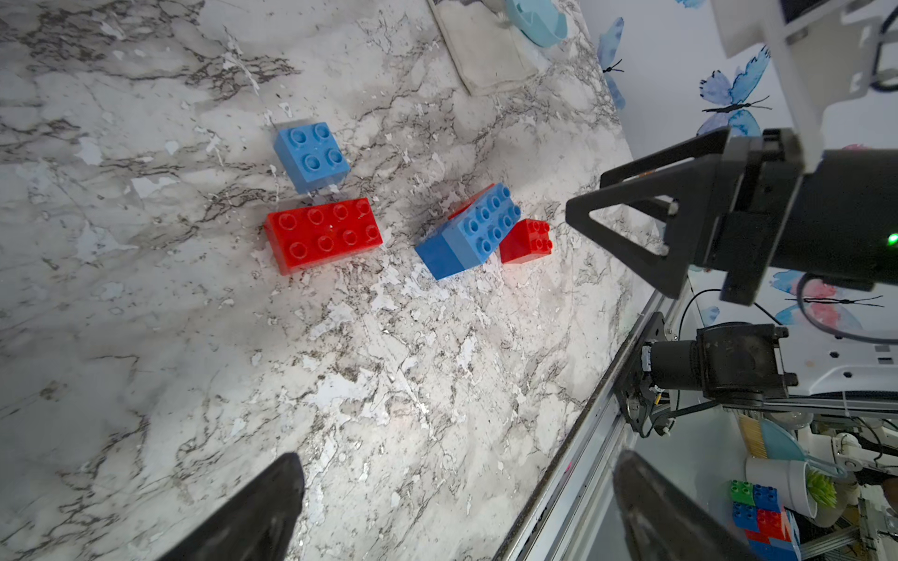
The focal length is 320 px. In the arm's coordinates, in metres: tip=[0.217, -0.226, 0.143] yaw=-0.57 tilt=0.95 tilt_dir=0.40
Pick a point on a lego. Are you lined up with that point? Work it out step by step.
Lego: at (307, 148)
Spot straight below the gripper: (321, 420)
Offset right in the image ≈ -0.032 m
Offset up in the image ≈ 0.154 m
Image right, in the arm's axes = (cos(yaw), sin(yaw)) = (cos(-0.57), sin(-0.57)) = (0.842, -0.540)
Image up, in the arm's axes = (-sin(yaw), cos(yaw)) = (0.540, 0.842)
Move = offset right * image right + offset up * image up = -0.032 * (0.842, -0.540) + 0.154 * (0.540, 0.842) = (0.056, 0.147) m
Target = tip + move = (0.217, -0.226) + (0.056, 0.147) = (0.273, -0.079) m
Length of the move = sqrt(0.056^2 + 0.147^2) = 0.157 m
Lined up (within 0.02 m)? 0.157 >= 0.02, so no
